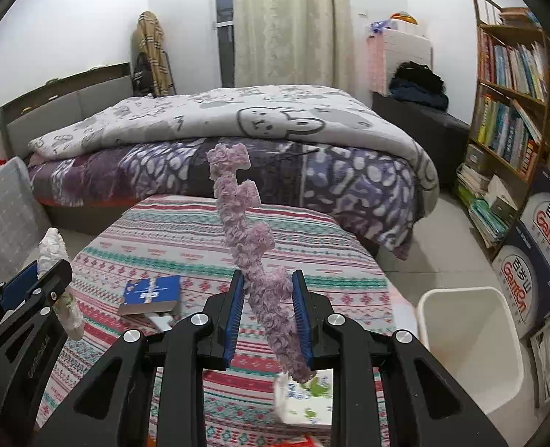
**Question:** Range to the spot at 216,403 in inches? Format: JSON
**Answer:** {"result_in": 7.1}

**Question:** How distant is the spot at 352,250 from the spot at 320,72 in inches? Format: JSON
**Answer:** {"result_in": 87.7}

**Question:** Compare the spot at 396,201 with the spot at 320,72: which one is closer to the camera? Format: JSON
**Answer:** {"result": "spot at 396,201"}

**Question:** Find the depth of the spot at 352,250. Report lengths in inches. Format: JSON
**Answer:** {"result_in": 14.2}

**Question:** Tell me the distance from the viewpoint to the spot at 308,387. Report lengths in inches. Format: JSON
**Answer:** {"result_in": 7.0}

